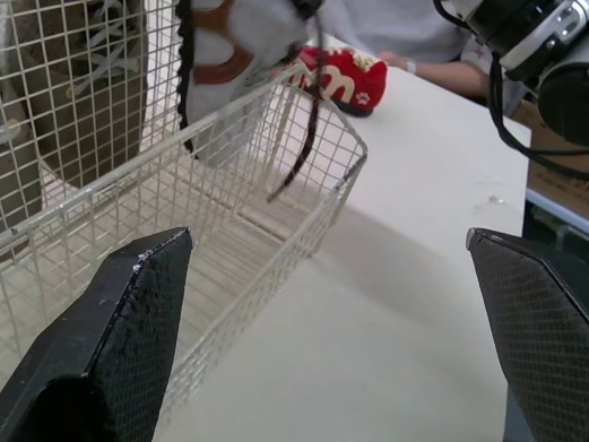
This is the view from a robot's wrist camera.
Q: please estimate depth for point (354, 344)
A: Approx. 32.3 cm
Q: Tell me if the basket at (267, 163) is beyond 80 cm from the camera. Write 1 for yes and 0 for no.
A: 0
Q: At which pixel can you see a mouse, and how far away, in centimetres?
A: No mouse visible
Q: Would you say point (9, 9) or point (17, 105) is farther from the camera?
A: Point (17, 105)
